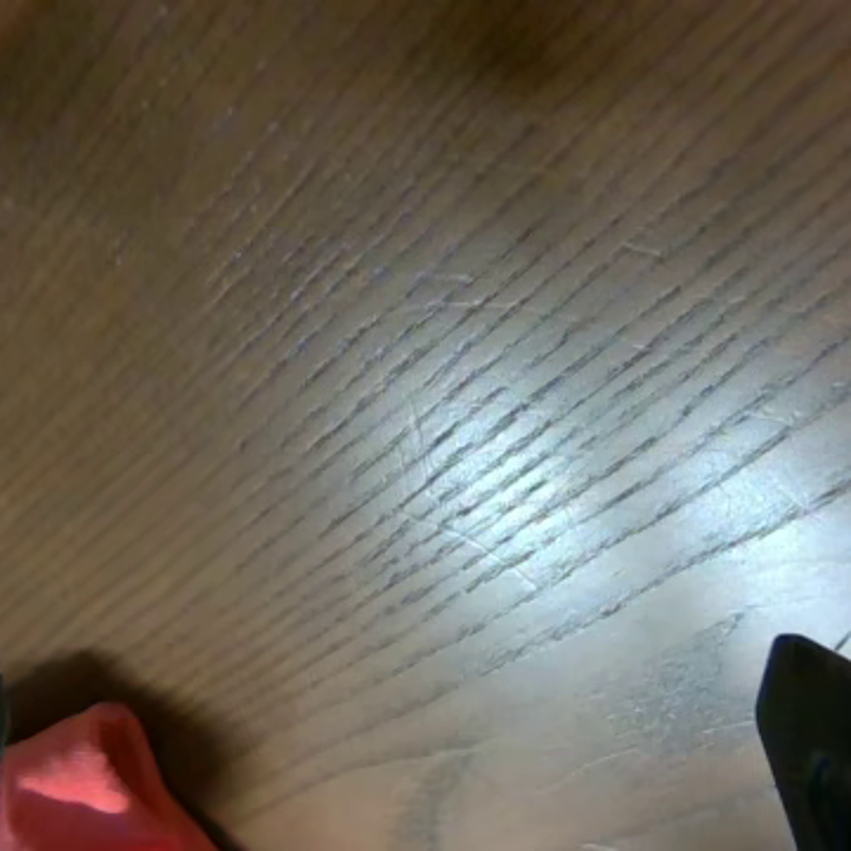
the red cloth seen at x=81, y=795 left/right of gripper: Left.
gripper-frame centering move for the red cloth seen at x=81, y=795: Left by 3.1 in, then down by 4.0 in.
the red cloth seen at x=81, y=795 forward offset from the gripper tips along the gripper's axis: 2.8 in.
